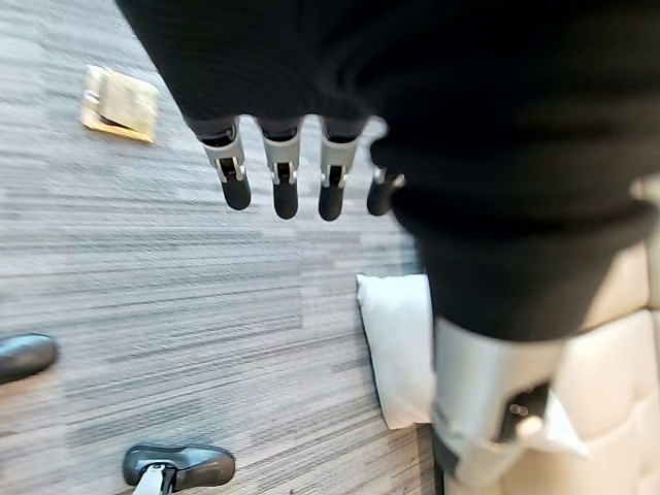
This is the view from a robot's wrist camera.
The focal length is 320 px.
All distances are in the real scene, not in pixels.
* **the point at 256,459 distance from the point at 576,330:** 74.1 centimeters
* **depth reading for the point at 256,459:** 66.1 centimeters
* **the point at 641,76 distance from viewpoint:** 4.1 centimeters
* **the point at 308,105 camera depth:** 8.9 centimeters
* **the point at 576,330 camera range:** 6.4 centimeters
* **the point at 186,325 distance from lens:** 59.7 centimeters
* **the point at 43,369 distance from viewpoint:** 47.9 centimeters
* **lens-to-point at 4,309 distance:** 46.8 centimeters
